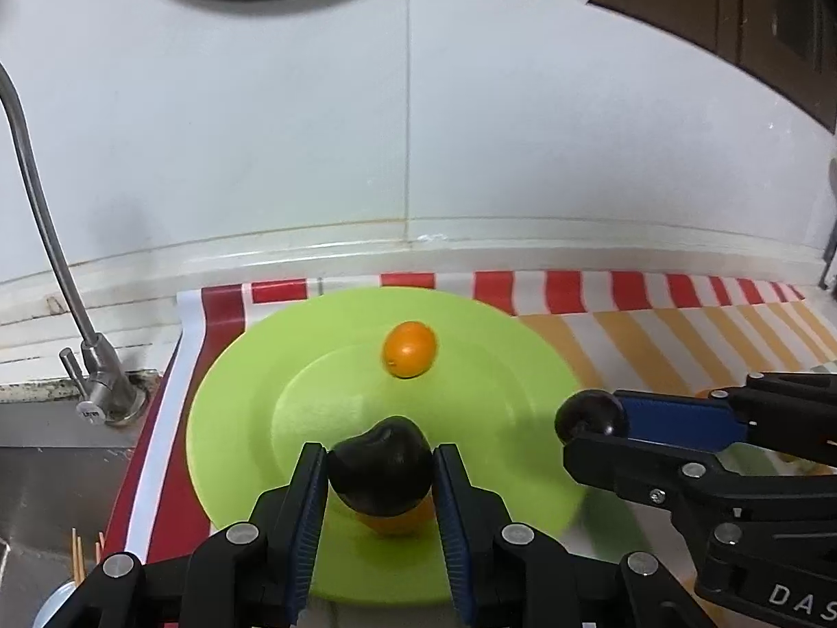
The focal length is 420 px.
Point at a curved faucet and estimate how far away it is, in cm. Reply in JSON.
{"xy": [35, 184], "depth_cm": 15.5}
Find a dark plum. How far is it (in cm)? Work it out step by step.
Location: (380, 466)
Endpoints: (338, 495), (429, 447)
Span in the image = sqrt((429 - 338)^2 + (495 - 447)^2) = 103 px
True span: about 2.9 cm
Depth = focal length * true span / span in the image = 420 * 2.9 / 103 = 11.8 cm
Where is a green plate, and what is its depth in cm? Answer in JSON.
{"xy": [493, 349], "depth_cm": 26.3}
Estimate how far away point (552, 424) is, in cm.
21.4
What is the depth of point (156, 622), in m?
0.064
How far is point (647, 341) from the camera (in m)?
0.290
